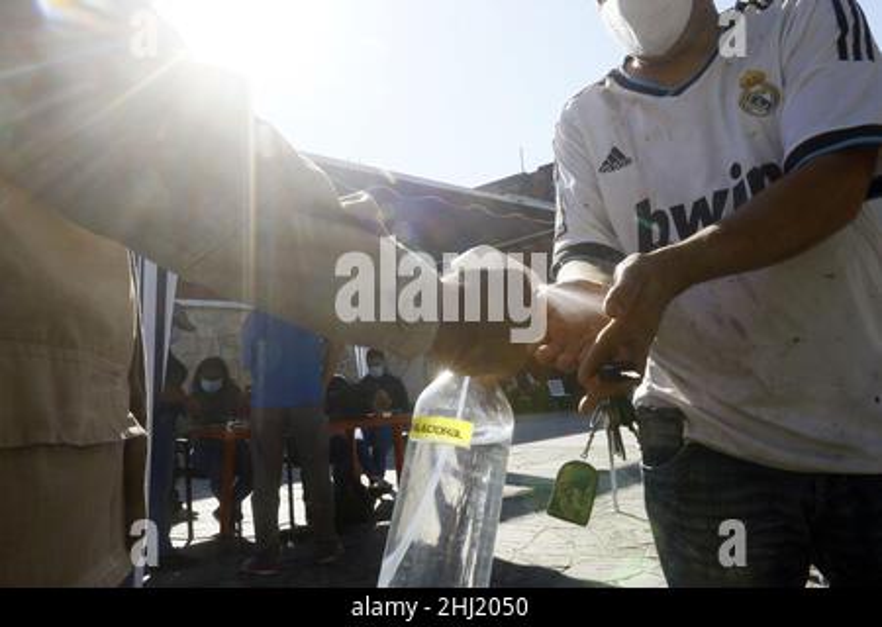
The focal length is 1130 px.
Prompt: Depth of the spot at pixel (42, 526) from the viewer (meters)? Return JSON.
Response: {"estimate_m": 0.907}

Prompt: Depth of the bunch of keys at (581, 471) from the viewer (meters)? Return JSON.
Response: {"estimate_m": 1.140}

Prompt: Depth of the green key fob at (575, 494) from the viewer (meters)? Return JSON.
Response: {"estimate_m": 1.133}

